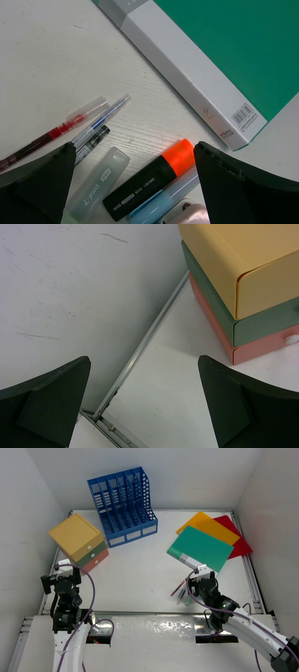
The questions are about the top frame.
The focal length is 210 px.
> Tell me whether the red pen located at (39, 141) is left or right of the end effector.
Left.
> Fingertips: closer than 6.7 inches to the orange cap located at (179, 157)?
Yes.
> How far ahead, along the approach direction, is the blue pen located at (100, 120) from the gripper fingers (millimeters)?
55 millimeters.
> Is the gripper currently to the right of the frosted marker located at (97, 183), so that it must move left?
Yes.
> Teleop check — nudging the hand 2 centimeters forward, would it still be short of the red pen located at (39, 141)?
Yes.
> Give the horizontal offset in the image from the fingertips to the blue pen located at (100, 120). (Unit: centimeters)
Left by 3.5 centimeters.
